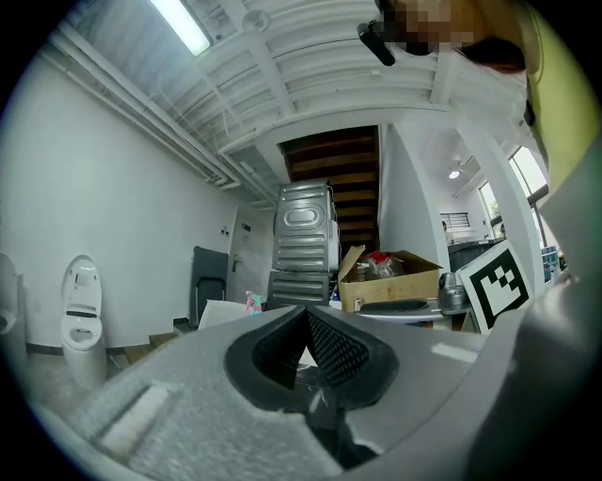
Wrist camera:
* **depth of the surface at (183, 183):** 160.6 centimeters.
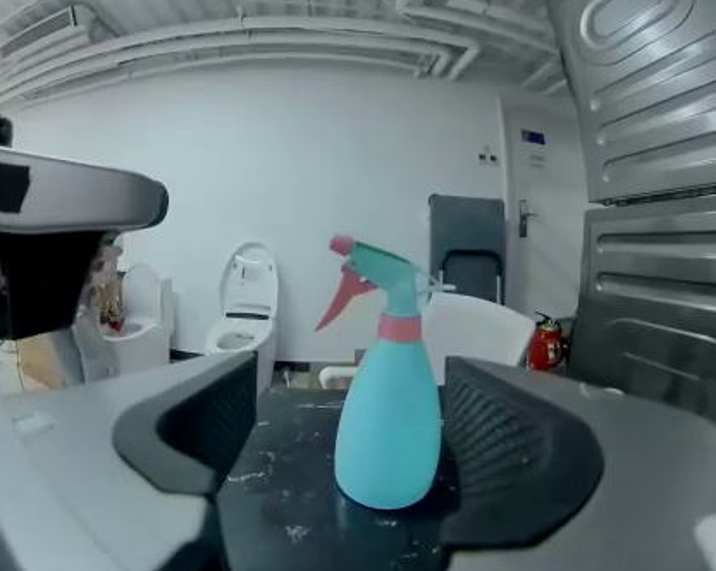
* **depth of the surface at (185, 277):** 180.2 centimeters.
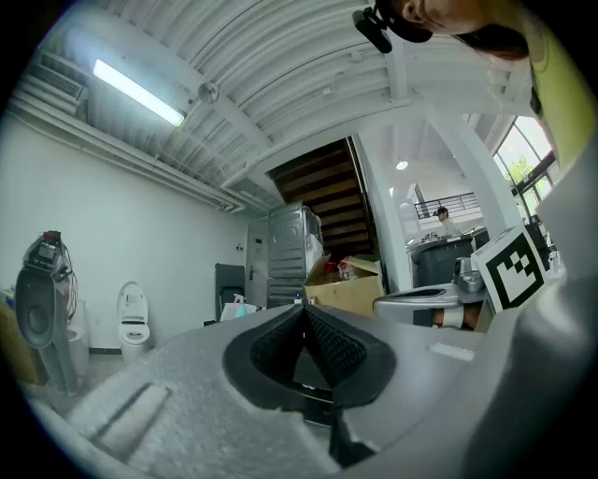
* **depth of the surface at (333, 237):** 283.0 centimeters.
